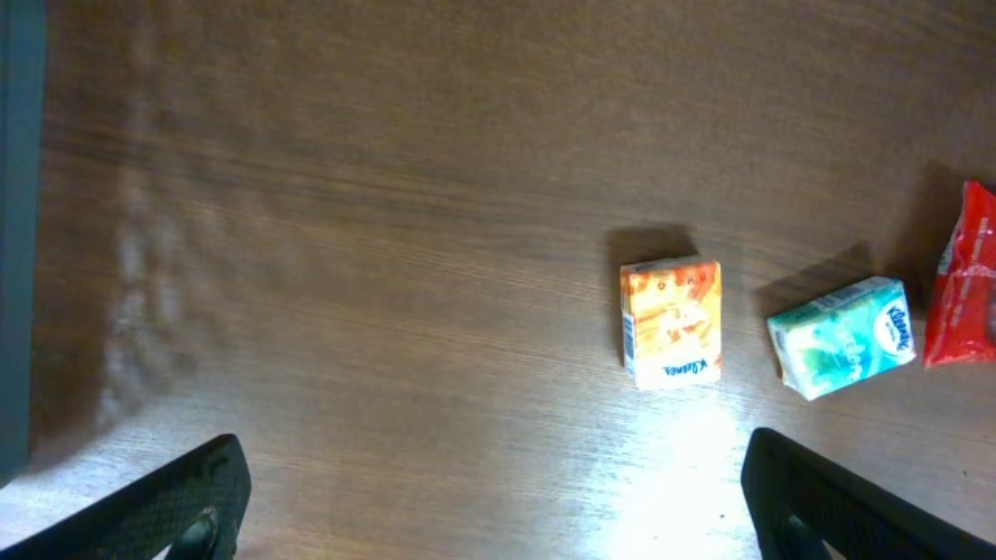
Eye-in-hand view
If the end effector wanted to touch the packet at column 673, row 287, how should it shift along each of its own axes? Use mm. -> It's 101 millimetres right, 61 millimetres down and 193 millimetres forward in the gripper's frame.
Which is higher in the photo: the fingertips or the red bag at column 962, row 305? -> In the photo, the red bag at column 962, row 305 appears higher than the fingertips.
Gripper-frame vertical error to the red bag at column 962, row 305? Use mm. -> You'd move 81 millimetres down.
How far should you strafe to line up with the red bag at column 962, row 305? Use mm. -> It's 293 millimetres right.
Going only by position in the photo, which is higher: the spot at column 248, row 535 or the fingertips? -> In the photo, the fingertips appear higher than the spot at column 248, row 535.
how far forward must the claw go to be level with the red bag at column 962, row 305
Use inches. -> About 8.2 inches.
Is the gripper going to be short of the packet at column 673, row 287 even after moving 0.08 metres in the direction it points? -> Yes
